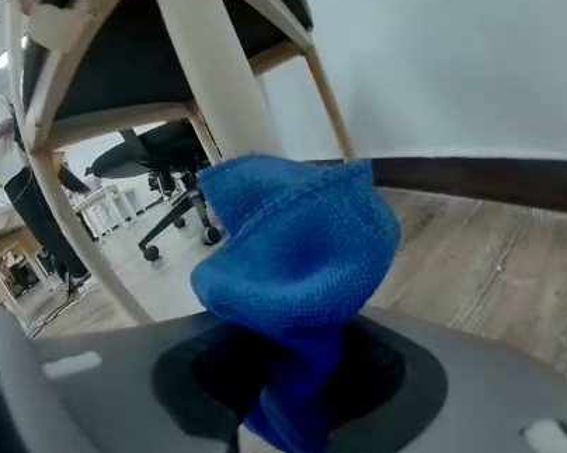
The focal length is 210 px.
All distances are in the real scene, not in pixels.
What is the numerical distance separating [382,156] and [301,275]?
0.510m

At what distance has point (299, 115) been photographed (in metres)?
0.743

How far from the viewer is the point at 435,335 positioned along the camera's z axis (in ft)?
0.219

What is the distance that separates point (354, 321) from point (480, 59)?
0.392 m

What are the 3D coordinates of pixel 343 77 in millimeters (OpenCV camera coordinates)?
(146, -372, 444)

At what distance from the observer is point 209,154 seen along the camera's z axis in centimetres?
51.1

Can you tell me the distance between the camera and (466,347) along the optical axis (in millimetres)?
55

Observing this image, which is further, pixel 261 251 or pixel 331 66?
pixel 331 66

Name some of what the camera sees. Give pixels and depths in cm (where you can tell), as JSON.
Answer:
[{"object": "cloth", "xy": [298, 246], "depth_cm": 7.1}, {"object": "chair leg", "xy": [204, 35]}]

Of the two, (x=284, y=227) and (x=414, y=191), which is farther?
(x=414, y=191)

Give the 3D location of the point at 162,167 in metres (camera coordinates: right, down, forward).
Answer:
(-0.504, -0.230, 0.802)

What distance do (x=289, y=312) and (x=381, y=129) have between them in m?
0.503

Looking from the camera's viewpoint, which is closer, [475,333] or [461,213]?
[475,333]

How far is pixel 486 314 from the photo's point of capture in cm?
16.4

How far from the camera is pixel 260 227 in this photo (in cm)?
7.4

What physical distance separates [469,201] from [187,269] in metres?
0.745

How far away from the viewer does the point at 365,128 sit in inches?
18.86

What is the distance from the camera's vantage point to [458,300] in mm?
197
